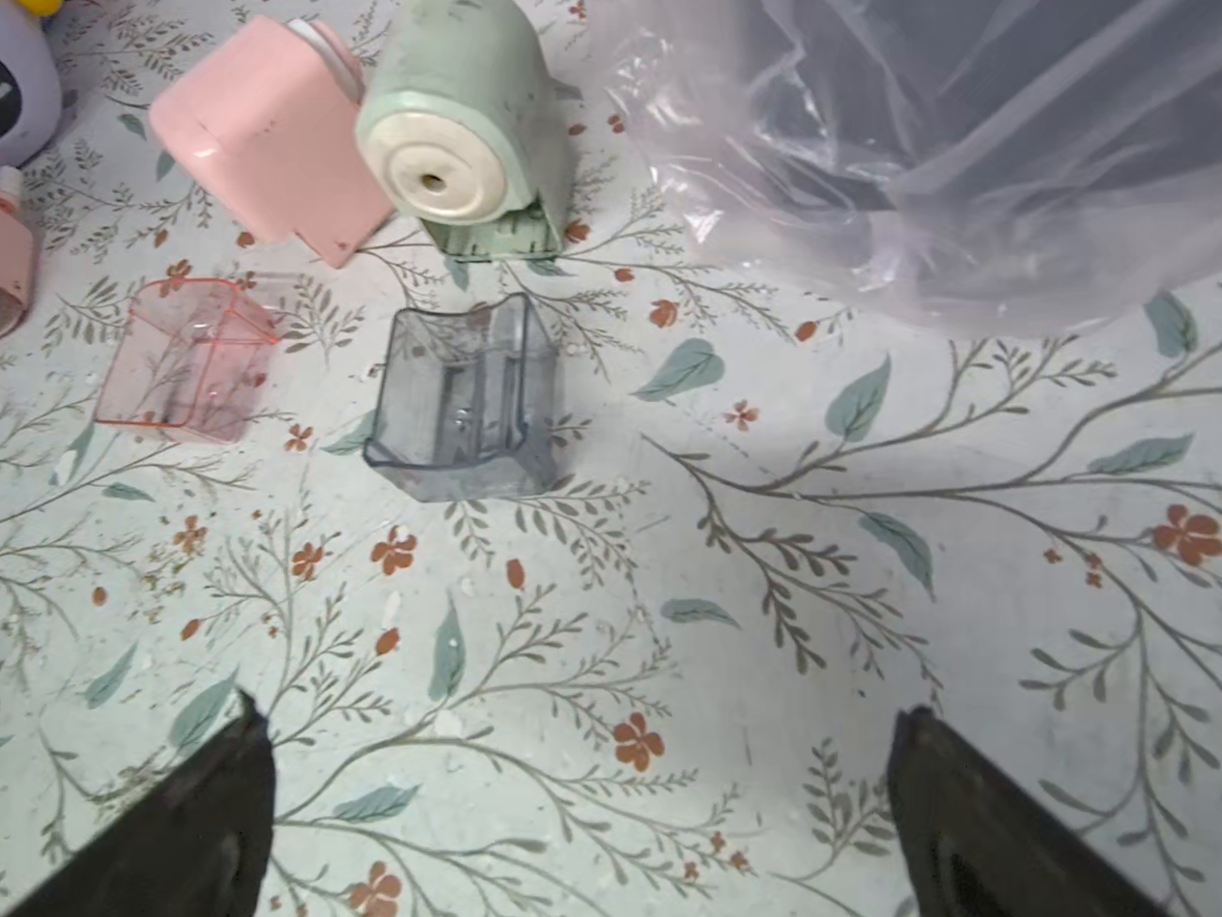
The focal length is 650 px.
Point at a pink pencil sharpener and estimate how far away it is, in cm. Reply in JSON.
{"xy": [257, 122], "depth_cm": 24.2}
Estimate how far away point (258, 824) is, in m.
0.091
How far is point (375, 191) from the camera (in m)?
0.294
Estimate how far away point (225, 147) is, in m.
0.239
